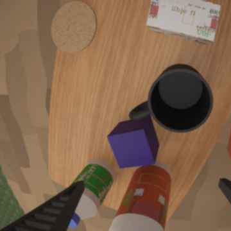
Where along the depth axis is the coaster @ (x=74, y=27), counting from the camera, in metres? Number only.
0.264
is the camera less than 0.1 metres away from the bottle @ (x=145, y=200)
no
